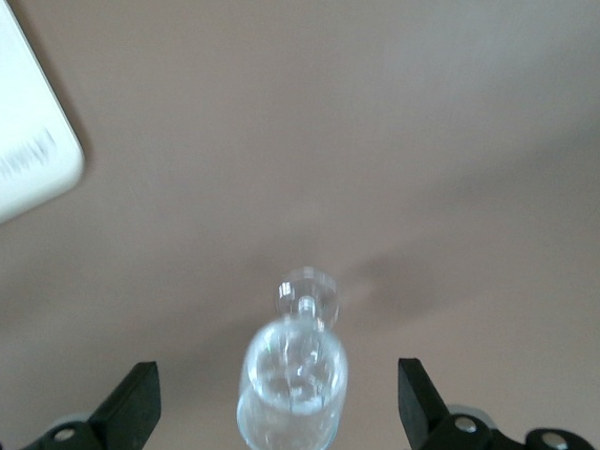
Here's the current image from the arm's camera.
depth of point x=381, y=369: 17.7 inches.
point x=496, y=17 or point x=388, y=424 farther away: Point x=388, y=424.
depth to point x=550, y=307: 16.4 inches.
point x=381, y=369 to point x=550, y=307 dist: 7.4 inches.
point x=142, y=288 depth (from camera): 18.2 inches.
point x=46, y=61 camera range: 16.8 inches.
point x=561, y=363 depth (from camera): 16.8 inches.
